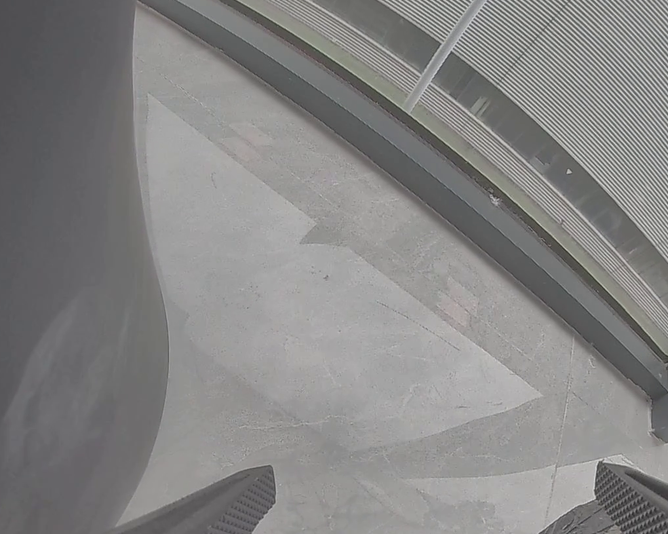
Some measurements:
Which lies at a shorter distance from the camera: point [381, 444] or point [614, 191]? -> Point [381, 444]
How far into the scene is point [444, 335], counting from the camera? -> Approximately 38 cm
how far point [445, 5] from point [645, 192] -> Approximately 39 cm
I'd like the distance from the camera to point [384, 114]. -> Approximately 49 cm
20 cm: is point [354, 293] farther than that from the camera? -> Yes
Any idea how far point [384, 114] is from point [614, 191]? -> Approximately 36 cm
